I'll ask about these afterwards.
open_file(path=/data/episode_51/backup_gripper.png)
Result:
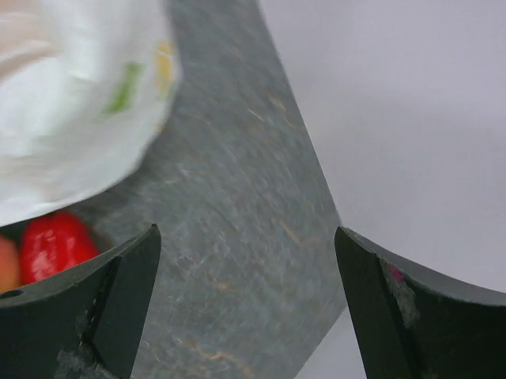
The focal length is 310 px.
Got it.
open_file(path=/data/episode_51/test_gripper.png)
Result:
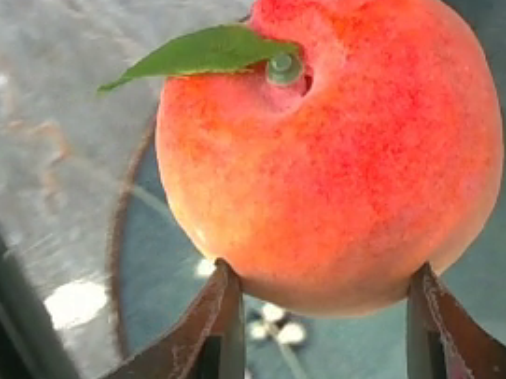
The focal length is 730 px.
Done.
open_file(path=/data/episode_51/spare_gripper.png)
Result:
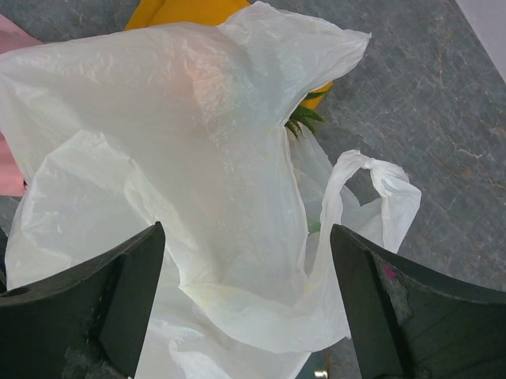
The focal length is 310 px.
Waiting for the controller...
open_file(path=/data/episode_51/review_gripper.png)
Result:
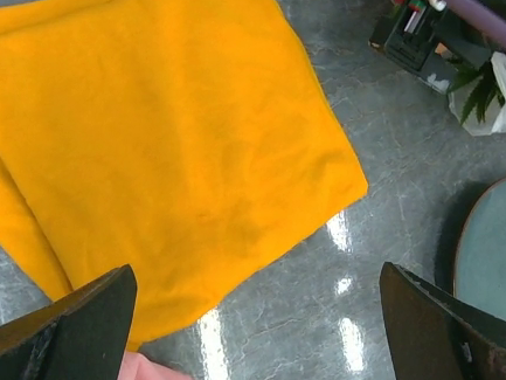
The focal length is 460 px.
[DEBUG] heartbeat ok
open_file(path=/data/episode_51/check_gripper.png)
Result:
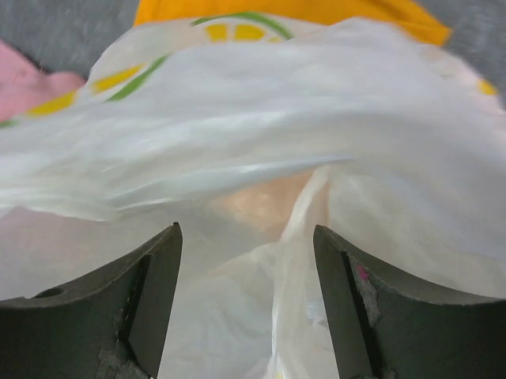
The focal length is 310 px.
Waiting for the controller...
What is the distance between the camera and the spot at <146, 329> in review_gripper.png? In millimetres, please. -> 296 millimeters.
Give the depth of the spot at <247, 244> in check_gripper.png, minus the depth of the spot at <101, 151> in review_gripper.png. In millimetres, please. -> -40 millimeters.
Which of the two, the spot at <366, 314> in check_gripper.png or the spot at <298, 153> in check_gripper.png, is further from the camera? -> The spot at <298, 153> in check_gripper.png.
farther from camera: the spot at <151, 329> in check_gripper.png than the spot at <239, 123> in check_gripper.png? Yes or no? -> No.
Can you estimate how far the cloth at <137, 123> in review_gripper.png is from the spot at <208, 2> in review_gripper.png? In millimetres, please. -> 106 millimeters.
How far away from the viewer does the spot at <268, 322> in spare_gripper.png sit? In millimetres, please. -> 210 millimeters.
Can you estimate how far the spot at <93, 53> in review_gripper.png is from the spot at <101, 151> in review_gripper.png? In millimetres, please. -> 65 millimeters.
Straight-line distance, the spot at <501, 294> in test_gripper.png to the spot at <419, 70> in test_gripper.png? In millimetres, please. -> 113 millimeters.
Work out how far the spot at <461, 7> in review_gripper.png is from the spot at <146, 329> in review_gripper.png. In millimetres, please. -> 270 millimeters.
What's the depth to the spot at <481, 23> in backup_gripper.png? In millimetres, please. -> 397 millimeters.
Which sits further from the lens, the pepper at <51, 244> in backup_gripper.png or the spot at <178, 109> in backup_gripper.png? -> The spot at <178, 109> in backup_gripper.png.
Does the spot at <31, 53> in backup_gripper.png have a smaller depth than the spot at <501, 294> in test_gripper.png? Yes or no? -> No.
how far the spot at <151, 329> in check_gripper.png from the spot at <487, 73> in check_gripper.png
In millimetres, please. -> 303 millimeters.
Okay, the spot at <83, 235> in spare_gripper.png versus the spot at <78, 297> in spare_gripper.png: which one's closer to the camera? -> The spot at <78, 297> in spare_gripper.png.
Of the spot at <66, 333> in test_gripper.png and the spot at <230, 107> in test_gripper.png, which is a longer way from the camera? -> The spot at <66, 333> in test_gripper.png.
